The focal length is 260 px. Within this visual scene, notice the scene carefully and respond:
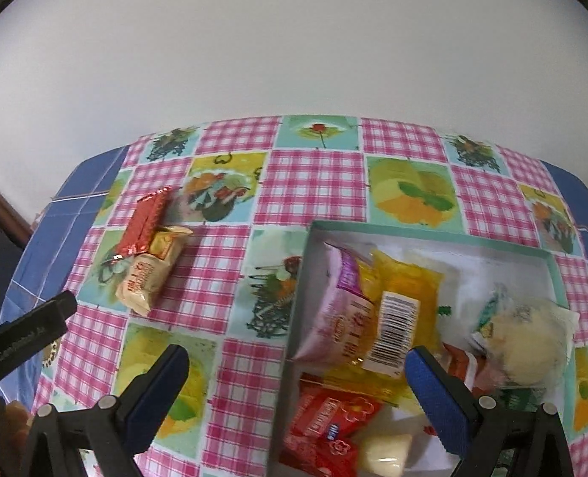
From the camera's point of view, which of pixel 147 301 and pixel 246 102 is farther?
pixel 246 102

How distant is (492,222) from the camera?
24.8 centimetres

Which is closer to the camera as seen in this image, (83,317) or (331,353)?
(331,353)

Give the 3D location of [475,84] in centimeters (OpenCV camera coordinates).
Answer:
(27.2, -24.8, 27.3)

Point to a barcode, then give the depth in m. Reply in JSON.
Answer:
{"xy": [400, 307], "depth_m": 0.145}

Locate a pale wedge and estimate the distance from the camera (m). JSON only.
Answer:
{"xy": [387, 455], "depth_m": 0.117}

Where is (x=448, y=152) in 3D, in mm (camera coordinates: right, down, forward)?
(220, -131, 315)

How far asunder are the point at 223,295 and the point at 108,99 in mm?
480

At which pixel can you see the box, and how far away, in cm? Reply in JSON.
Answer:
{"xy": [310, 286], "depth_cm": 21.8}

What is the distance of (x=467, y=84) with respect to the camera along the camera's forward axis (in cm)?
27.8

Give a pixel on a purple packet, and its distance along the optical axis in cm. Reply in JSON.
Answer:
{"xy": [332, 311], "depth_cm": 17.2}

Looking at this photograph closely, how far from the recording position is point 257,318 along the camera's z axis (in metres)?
0.224

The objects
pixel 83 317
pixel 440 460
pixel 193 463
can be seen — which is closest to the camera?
pixel 440 460

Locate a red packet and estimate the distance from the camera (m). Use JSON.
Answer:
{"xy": [324, 438], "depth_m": 0.123}

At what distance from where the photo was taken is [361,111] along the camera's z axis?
360mm

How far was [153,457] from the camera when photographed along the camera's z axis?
5.77 inches

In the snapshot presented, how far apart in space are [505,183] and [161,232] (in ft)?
1.508

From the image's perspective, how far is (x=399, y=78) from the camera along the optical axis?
306mm

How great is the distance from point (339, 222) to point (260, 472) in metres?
0.230

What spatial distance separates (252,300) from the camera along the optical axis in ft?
0.771

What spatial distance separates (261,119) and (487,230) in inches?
13.94

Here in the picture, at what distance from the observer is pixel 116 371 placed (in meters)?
0.200
